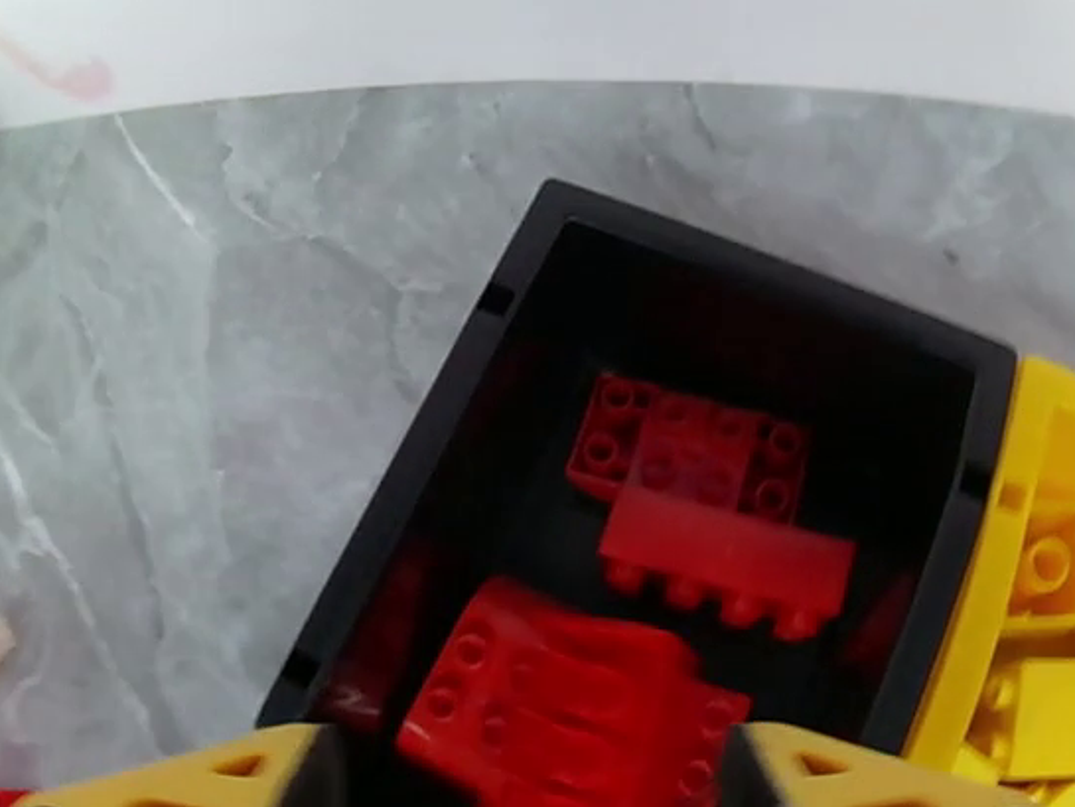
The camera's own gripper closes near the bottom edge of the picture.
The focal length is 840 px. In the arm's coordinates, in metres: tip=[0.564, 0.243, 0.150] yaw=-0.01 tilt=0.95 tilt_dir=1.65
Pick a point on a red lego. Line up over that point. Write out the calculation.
Red lego: at (580, 727)
Spot straight below the gripper: (583, 751)
Offset right in the image ≈ -0.001 m
Offset up in the image ≈ 0.006 m
Image right, in the arm's axes = (cos(yaw), sin(yaw)) = (cos(-0.01), sin(-0.01)) = (1.000, -0.010)
Image up, in the arm's axes = (-sin(yaw), cos(yaw)) = (0.010, 1.000)
Move = offset right * image right + offset up * image up = -0.001 * (1.000, -0.010) + 0.006 * (0.010, 1.000) = (-0.001, 0.006) m
Goal = tip + move = (0.564, 0.243) + (-0.001, 0.006) = (0.563, 0.249) m
Distance to move = sqrt((-0.001)^2 + 0.006^2) = 0.006 m
Lined up before moving (within 0.02 m)? 0.006 < 0.02, so yes
